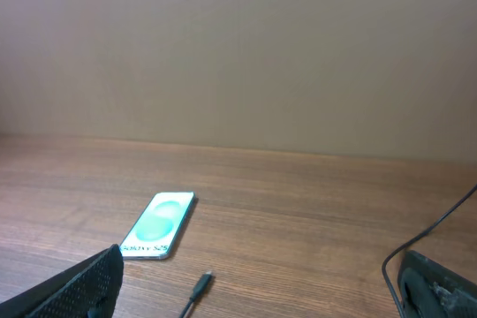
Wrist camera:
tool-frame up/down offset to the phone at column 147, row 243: Down 0.18 m.
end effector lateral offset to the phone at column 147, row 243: Left 0.15 m.
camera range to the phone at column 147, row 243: 0.37 m.
